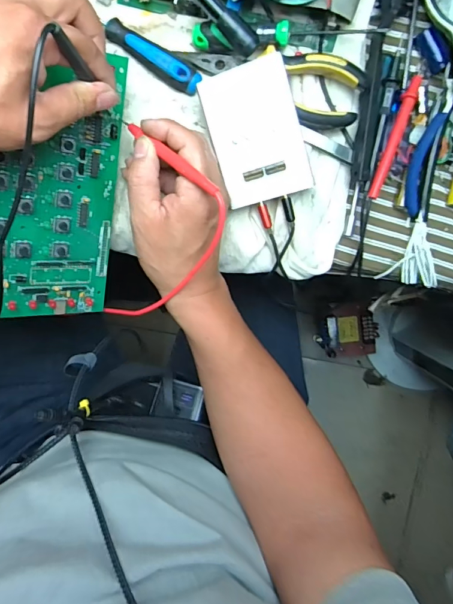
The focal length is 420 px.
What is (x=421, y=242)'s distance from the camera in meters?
0.38

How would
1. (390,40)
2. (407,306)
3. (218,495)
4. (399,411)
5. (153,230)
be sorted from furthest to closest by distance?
(399,411), (407,306), (218,495), (390,40), (153,230)

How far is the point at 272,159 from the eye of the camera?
1.048 ft

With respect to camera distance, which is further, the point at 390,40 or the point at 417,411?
the point at 417,411

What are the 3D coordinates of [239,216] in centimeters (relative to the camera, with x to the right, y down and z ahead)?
(0.9, -7.6, 35.6)

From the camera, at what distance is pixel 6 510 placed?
0.30m

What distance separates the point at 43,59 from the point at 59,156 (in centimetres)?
10.0

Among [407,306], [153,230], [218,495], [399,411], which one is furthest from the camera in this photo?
[399,411]

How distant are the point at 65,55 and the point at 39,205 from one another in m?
0.13

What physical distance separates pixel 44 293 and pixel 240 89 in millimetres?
232

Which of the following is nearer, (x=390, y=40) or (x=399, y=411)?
(x=390, y=40)

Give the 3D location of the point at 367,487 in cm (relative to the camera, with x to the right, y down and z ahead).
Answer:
(33.9, 45.2, 115.7)

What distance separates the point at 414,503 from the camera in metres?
1.16

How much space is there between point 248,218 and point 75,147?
0.15 m

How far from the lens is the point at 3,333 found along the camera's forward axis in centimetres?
52.7

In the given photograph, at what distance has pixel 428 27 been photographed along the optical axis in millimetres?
346

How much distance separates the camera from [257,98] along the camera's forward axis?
1.003 feet

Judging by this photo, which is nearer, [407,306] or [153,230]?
[153,230]

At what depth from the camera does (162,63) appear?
32.3 cm

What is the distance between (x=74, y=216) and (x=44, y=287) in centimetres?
6.6

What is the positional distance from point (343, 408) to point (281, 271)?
2.647 feet

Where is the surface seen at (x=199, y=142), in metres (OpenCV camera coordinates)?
(-0.021, -0.117, 0.291)

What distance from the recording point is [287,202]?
0.34 meters
